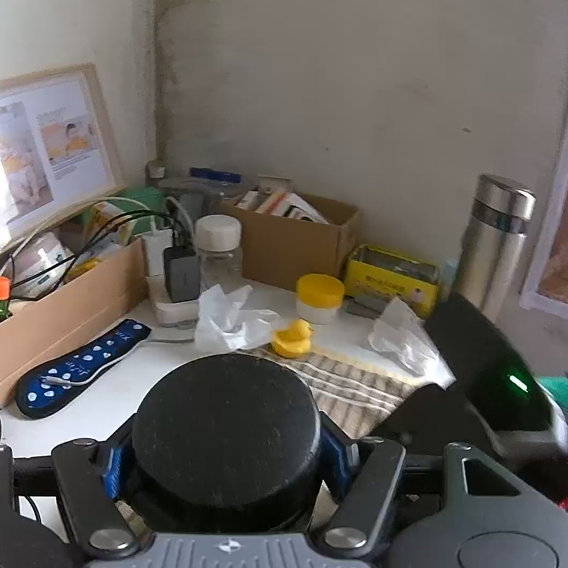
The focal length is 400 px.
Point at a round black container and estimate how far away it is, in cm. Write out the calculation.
Location: (227, 429)
Endpoints: (126, 441), (322, 445)
Size in the image = √((322 − 126)² + (445 − 441)²) = 196 px
Actual size ≈ 5.5 cm
Depth = focal length × actual size / size in the image = 400 × 5.5 / 196 = 11.2 cm
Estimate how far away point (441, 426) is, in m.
0.211
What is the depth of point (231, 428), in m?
0.110
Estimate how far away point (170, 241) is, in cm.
55.1
